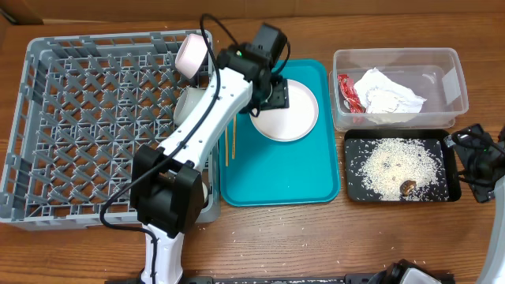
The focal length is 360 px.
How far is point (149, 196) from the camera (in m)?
0.516
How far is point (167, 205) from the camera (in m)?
0.511
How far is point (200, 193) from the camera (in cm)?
51.6
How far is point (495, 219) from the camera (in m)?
0.482
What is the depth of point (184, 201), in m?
0.478
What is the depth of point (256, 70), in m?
0.565
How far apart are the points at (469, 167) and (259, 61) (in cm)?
43.2
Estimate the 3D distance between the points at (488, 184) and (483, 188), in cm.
1.1
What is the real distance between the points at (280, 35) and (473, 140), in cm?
40.7
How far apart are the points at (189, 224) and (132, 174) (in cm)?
11.2
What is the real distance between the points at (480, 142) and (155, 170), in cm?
57.9
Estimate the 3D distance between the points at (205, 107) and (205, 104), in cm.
0.6
